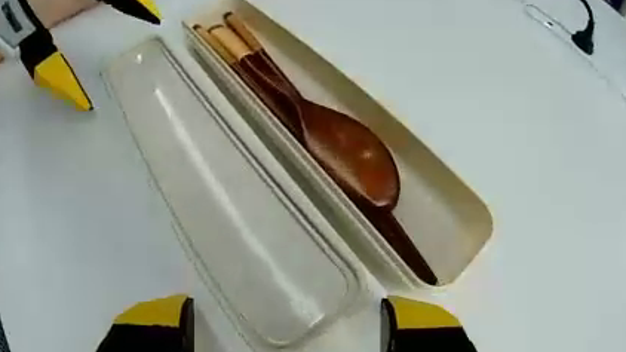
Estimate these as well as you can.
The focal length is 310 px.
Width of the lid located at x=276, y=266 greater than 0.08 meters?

no

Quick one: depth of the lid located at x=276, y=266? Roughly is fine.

14 centimeters

